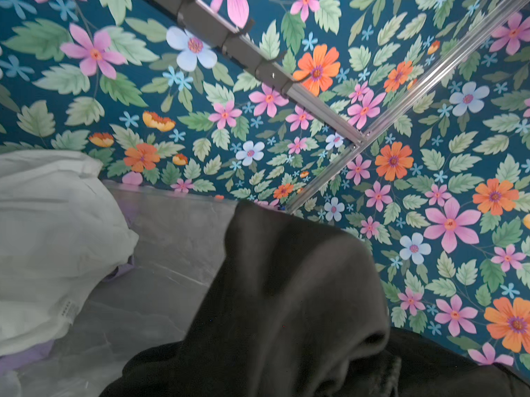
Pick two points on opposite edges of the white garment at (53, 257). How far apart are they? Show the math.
Real span ≈ 28.9 cm
Edge pixels: (53, 150), (53, 338)
Span in pixels = 338 − 150 = 188 px
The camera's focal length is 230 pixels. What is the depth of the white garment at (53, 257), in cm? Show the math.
Distance from the camera = focal length × real span / span in pixels = 230 × 28.9 / 188 = 35.4 cm
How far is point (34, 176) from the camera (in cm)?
35.7
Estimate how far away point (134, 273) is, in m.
0.467
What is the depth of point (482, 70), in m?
0.616
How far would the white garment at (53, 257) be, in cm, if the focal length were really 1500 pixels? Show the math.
Distance from the camera = focal length × real span / span in pixels = 1500 × 28.9 / 188 = 230.6 cm
